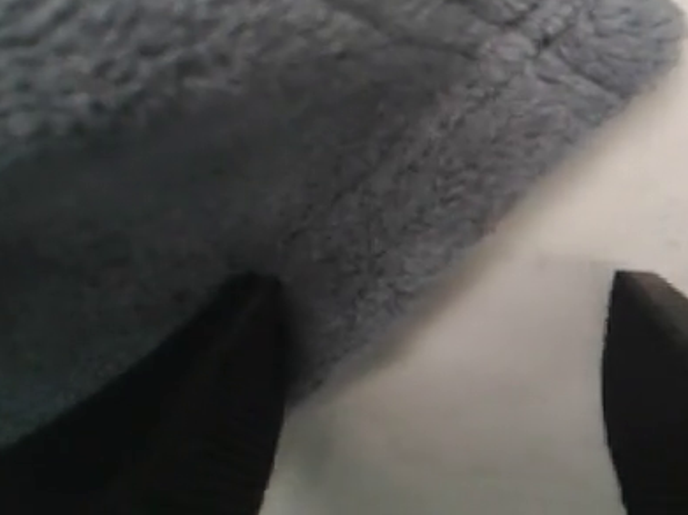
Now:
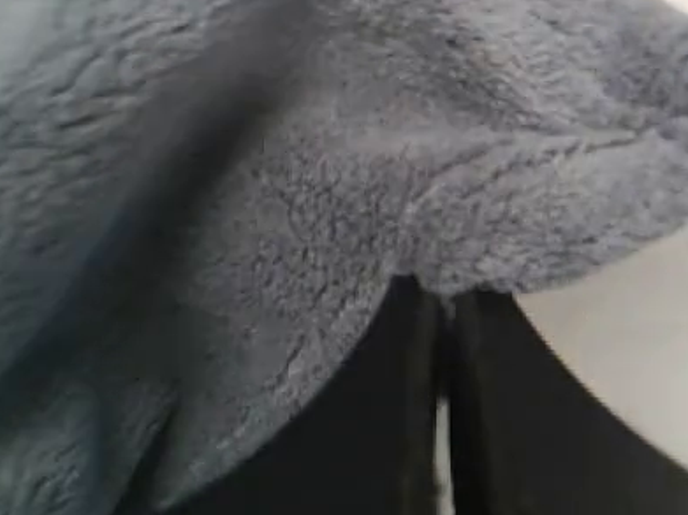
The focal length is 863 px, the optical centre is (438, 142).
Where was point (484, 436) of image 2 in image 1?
on the gripper
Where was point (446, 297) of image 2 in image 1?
on the gripper
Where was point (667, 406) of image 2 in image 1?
out of view
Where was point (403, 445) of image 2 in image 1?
on the gripper
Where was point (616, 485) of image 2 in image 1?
on the gripper
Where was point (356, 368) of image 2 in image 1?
on the gripper
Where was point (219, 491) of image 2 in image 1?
on the gripper
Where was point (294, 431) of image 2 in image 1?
on the gripper
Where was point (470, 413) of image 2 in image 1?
on the gripper
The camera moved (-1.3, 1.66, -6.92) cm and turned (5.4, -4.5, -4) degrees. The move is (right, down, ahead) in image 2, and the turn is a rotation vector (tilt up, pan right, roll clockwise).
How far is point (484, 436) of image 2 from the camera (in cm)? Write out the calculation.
Match in image 1: it moves with the camera, so can't triangulate
Depth ≈ 7.7 cm
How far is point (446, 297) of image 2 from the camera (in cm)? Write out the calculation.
Match in image 1: it moves with the camera, so can't triangulate
Depth ≈ 10.7 cm
